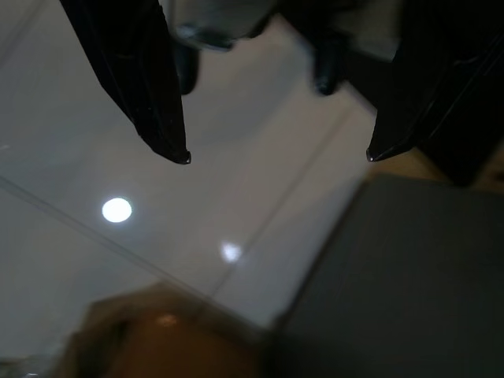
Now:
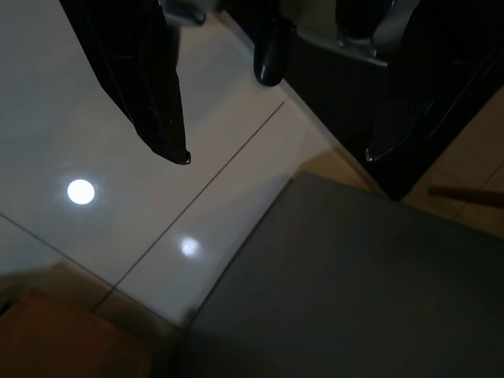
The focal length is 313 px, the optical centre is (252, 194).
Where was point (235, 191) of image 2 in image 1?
[310, 199]
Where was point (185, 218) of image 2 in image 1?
[267, 229]
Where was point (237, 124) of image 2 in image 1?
[308, 135]
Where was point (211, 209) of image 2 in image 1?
[290, 218]
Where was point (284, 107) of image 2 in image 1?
[353, 114]
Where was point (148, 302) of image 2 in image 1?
[240, 310]
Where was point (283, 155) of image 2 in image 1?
[353, 159]
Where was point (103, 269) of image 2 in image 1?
[199, 283]
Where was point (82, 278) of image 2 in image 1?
[182, 292]
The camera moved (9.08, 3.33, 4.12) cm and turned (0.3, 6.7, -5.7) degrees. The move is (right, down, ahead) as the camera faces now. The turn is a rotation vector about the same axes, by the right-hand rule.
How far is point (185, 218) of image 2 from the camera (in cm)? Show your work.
Same point in image 1: (267, 229)
Lens distortion: small
Without the rotation = (267, 229) rotated by (-0.3, -6.7, 5.7) degrees = (227, 230)
Shift in x = 227 − 185 = 42 px
Pixels from centre = 227 − 252 = -25 px
Depth = (focal length × move right − pixels from centre × move ahead) ÷ shift = (313 × 9.08 − (-25) × 4.12) ÷ 42 = (2842.04 − (-103)) ÷ 42 = 2945.04 ÷ 42 = 70.1 cm
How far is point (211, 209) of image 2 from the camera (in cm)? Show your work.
Same point in image 1: (290, 218)
Lens distortion: small
Without the rotation = (290, 218) rotated by (-0.3, -6.7, 5.7) degrees = (251, 221)
Shift in x = 251 − 211 = 40 px
Pixels from centre = 251 − 252 = -1 px
Depth = (focal length × move right − pixels from centre × move ahead) ÷ shift = (313 × 9.08 − (-1) × 4.12) ÷ 40 = (2842.04 − (-4.12)) ÷ 40 = 2846.16 ÷ 40 = 71.2 cm
